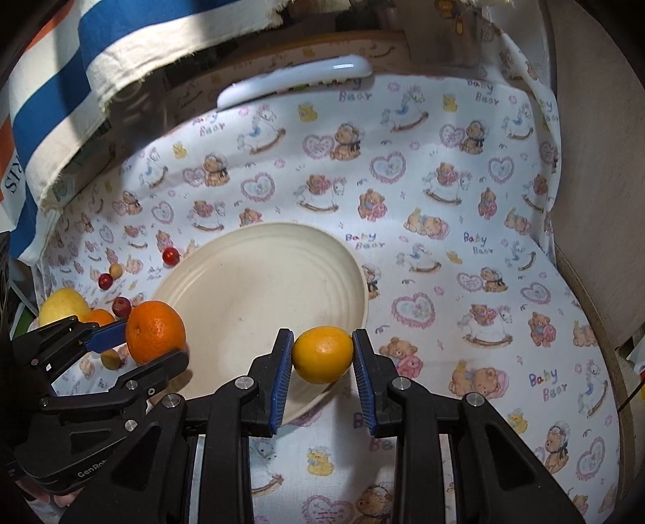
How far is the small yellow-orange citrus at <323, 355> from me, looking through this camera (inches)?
approx. 4.1 in
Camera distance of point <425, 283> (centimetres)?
approx. 19.6 cm
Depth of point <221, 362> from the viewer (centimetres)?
approx. 16.5 cm
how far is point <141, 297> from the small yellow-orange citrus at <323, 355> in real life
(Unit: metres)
approx. 0.266 m
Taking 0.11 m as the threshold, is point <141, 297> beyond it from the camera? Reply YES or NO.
YES
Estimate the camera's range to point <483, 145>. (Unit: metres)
approx. 0.189 m
